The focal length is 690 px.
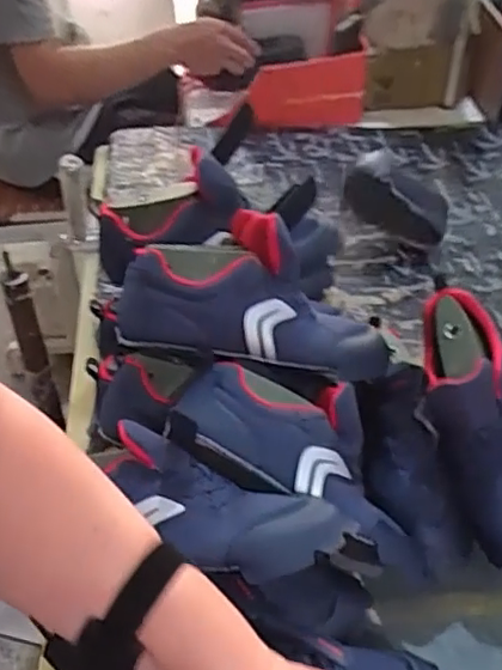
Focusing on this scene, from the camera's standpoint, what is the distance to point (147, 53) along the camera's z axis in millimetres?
1253

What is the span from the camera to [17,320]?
0.98 m

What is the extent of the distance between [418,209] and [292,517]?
23.53 inches

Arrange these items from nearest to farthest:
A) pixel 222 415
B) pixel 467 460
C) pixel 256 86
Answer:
1. pixel 222 415
2. pixel 467 460
3. pixel 256 86

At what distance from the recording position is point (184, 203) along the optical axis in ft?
2.59

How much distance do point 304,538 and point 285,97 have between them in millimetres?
948

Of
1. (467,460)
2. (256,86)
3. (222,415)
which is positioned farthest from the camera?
(256,86)

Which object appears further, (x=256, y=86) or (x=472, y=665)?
(x=256, y=86)

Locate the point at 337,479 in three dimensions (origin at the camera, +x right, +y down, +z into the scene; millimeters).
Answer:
(75, 127, 587)

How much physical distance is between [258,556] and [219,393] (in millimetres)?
161

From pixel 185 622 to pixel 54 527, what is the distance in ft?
0.29

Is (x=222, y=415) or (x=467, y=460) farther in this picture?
(x=467, y=460)

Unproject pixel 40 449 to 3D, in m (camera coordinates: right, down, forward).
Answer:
(-0.114, 0.063, 0.367)

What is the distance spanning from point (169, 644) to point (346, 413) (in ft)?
1.06

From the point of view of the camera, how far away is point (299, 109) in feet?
4.32

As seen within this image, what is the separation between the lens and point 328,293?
3.164 feet

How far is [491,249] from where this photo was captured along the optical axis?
105.9 cm

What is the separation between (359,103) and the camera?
131.7cm

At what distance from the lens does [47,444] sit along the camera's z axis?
37.0cm

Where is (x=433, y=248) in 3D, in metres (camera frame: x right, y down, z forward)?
(0.256, -0.111, 1.032)

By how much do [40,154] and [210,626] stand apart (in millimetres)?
1367

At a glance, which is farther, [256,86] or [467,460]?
[256,86]

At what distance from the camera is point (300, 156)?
1237 millimetres
